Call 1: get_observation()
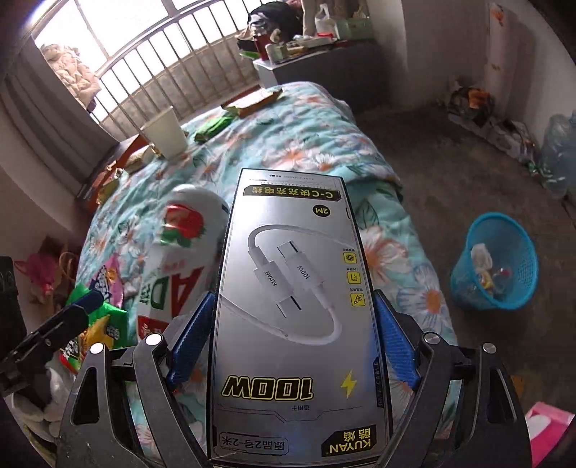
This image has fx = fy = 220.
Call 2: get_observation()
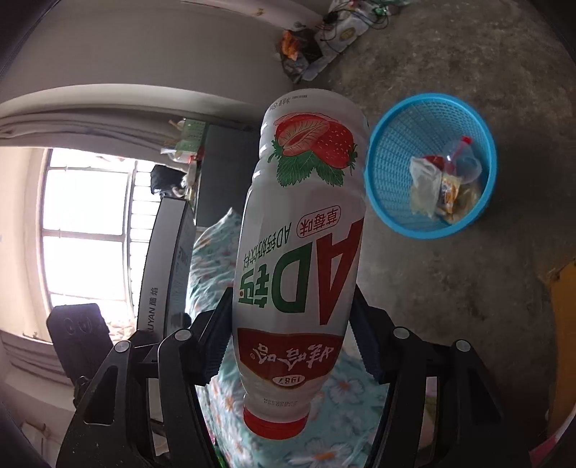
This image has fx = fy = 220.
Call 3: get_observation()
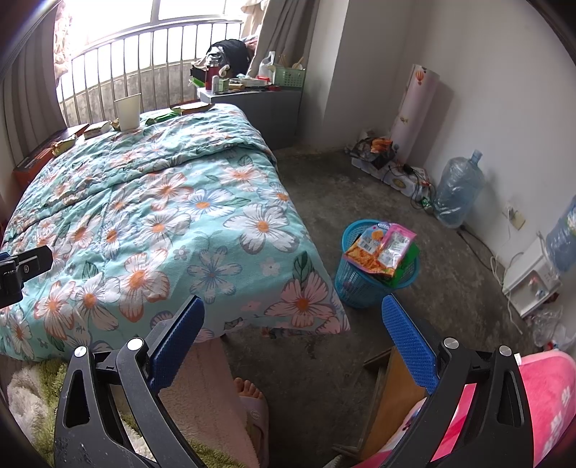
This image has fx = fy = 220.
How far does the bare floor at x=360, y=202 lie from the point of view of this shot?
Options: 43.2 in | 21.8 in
43.2 in
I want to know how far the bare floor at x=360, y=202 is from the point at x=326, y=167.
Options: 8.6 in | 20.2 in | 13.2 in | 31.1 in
13.2 in
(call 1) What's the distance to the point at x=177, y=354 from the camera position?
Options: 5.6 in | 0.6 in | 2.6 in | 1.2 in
2.6 in
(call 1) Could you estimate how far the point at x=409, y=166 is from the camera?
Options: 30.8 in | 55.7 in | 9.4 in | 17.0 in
30.8 in
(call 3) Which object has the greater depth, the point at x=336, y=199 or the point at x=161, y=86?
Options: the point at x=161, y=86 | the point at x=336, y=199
the point at x=161, y=86
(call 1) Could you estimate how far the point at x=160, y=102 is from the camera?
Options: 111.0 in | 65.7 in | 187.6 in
65.7 in
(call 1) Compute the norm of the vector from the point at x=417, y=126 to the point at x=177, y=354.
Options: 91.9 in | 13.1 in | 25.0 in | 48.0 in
48.0 in
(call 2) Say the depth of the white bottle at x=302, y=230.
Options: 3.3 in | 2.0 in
3.3 in
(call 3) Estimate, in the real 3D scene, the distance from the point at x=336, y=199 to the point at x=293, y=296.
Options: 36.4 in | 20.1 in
36.4 in
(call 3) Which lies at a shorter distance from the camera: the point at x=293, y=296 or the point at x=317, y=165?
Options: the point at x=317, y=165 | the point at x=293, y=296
the point at x=293, y=296
